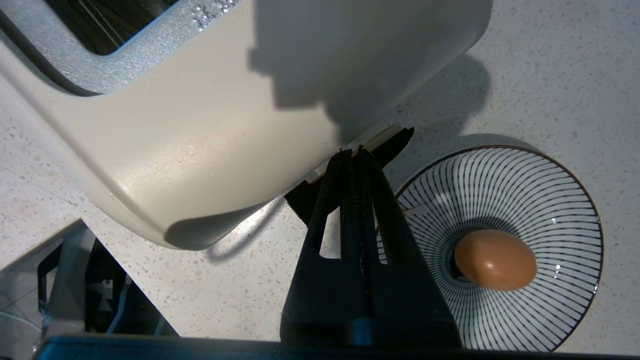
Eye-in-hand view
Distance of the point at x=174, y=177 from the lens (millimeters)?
74mm
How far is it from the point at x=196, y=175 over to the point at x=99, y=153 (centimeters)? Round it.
2cm
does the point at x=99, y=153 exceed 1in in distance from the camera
yes
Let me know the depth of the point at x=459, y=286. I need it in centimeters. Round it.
26cm
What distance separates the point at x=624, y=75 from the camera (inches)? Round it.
10in
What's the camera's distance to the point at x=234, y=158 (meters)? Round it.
0.08m
